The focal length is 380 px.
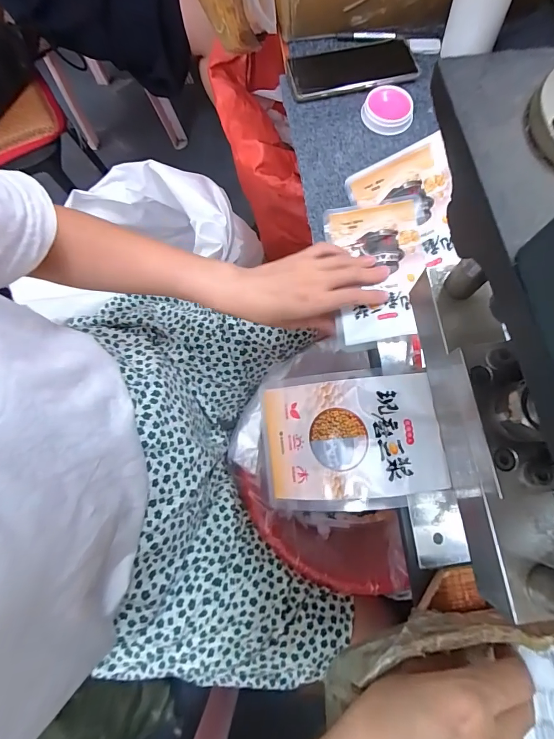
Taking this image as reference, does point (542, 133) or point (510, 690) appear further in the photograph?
point (510, 690)

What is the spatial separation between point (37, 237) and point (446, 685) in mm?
384

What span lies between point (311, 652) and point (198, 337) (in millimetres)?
399

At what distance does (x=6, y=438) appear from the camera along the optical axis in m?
0.233

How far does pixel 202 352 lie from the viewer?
0.526m

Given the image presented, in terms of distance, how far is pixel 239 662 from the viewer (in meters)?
0.497

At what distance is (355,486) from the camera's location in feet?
1.028

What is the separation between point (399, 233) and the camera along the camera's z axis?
37.6cm

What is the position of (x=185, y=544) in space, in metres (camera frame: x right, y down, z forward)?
(-0.094, 0.183, 0.455)

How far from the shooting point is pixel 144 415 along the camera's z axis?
0.416 meters

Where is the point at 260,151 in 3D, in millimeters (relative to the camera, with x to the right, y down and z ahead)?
(-26, -380, 608)

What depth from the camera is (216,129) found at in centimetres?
129.7

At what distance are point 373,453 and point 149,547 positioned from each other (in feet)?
0.800

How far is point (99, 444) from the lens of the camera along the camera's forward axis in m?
0.300

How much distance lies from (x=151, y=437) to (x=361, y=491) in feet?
0.715

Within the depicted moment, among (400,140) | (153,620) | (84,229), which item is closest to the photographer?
(84,229)

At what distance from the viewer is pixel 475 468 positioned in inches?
11.76

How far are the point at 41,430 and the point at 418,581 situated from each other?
30.7 cm

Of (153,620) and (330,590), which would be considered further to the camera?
(330,590)

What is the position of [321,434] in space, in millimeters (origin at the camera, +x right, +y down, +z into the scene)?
(40, 50, 324)

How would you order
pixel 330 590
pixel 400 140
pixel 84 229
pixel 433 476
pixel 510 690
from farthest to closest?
pixel 330 590 → pixel 400 140 → pixel 84 229 → pixel 433 476 → pixel 510 690

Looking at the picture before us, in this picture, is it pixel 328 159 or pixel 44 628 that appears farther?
pixel 328 159

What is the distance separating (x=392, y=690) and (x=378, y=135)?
0.490 meters
